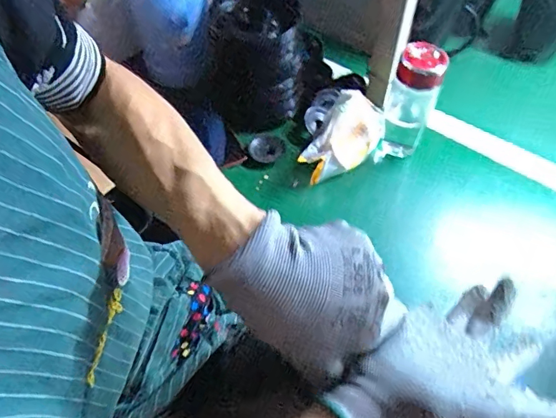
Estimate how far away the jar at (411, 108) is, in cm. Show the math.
Opposite edges: (418, 41), (378, 161)
True size ≈ 19.4 cm
Size in pixels = sqrt((418 - 378)^2 + (161 - 41)^2) = 126 px
Focal length ≈ 460 px
Depth = focal length * true size / size in pixels = 460 * 19.4 / 126 = 70.8 cm
